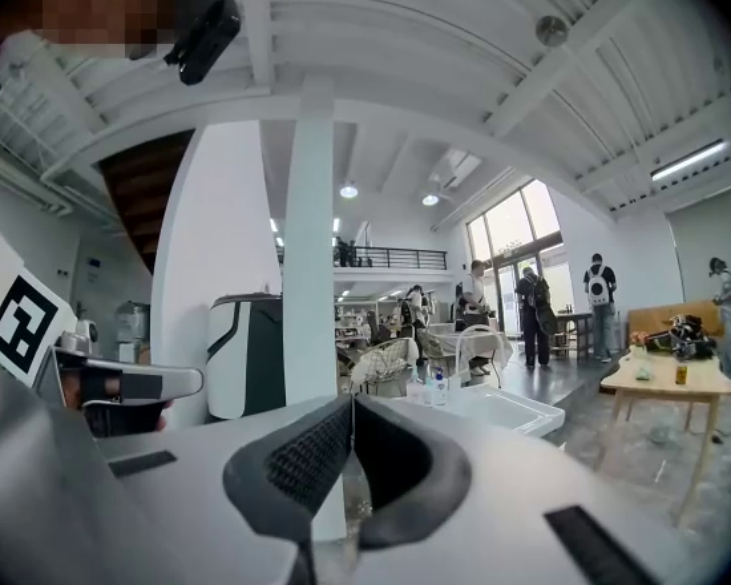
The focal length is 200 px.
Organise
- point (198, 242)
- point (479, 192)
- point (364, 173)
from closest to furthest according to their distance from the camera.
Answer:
point (198, 242) < point (479, 192) < point (364, 173)

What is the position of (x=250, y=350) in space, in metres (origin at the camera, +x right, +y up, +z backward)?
(-0.685, -0.346, -1.063)

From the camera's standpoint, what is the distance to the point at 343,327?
6544mm

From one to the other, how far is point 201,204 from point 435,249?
7.246 meters

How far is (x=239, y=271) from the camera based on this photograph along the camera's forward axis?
1.983m

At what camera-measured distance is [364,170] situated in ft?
19.355

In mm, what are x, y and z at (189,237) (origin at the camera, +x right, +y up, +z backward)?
(-1164, 376, -1036)

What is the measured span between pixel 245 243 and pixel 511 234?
655.2 cm

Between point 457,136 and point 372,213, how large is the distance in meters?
5.693

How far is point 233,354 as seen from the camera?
1049mm

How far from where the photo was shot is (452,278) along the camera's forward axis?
6.989 metres

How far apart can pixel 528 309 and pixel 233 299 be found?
144.60 inches

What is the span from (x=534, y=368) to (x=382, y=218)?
20.261 feet

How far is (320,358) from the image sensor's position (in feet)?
2.476

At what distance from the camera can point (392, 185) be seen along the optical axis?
6.481 metres

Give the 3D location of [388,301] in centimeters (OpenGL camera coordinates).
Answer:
(82.2, -30.7, -702.7)

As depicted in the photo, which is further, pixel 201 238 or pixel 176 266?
pixel 201 238

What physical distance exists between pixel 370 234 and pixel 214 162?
585.3cm

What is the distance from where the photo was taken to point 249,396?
1.010 metres

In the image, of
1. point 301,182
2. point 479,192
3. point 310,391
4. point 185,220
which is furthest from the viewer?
point 479,192

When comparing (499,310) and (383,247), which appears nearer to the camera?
(499,310)

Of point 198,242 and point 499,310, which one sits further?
point 499,310

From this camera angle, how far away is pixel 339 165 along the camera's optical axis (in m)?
5.748
